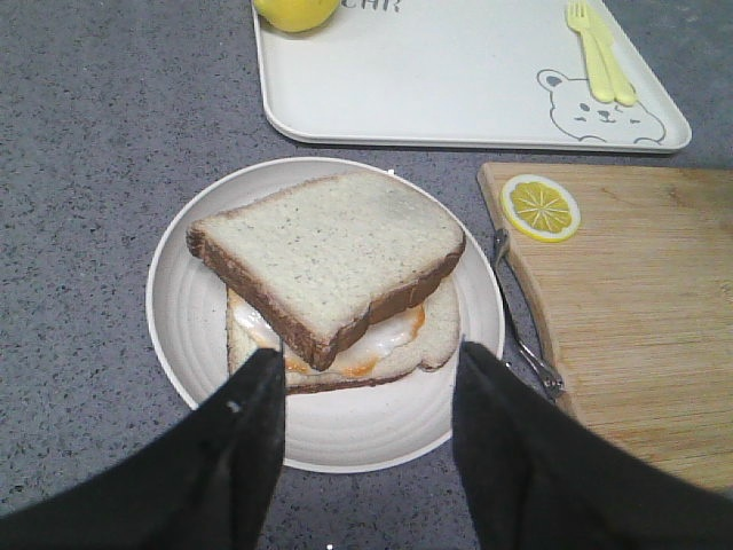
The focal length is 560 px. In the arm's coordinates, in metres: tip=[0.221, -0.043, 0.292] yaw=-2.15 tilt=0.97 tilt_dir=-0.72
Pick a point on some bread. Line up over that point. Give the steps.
Bread: pixel (332, 254)
Where the gripper would land: (272, 537)
Offset right in the image: about 0.013 m
Offset up in the image: about 0.129 m
Image right, in the arm's axes = (cos(yaw), sin(yaw)) = (cos(-2.15), sin(-2.15)) = (-0.547, -0.837)
Image up, in the arm's axes = (-sin(yaw), cos(yaw)) = (0.837, -0.547)
Move = offset right * image right + offset up * image up = 0.013 * (-0.547, -0.837) + 0.129 * (0.837, -0.547) = (0.101, -0.081) m
Target = tip + move = (0.221, -0.043) + (0.101, -0.081) = (0.322, -0.124) m
Distance to move = sqrt(0.101^2 + (-0.081)^2) = 0.129 m
Lined up before moving (within 0.02 m)? 0.129 >= 0.02, so no
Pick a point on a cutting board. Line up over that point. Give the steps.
Cutting board: pixel (630, 298)
Where the gripper would land: (272, 537)
Offset right in the image: about 0.216 m
Offset up in the image: about 0.148 m
Image right, in the arm's axes = (cos(yaw), sin(yaw)) = (cos(-2.15), sin(-2.15)) = (-0.547, -0.837)
Image up, in the arm's axes = (-sin(yaw), cos(yaw)) = (0.837, -0.547)
Move = offset right * image right + offset up * image up = 0.216 * (-0.547, -0.837) + 0.148 * (0.837, -0.547) = (0.006, -0.262) m
Target = tip + move = (0.221, -0.043) + (0.006, -0.262) = (0.227, -0.305) m
Distance to move = sqrt(0.006^2 + (-0.262)^2) = 0.262 m
Lined up before moving (within 0.02 m)? 0.262 >= 0.02, so no
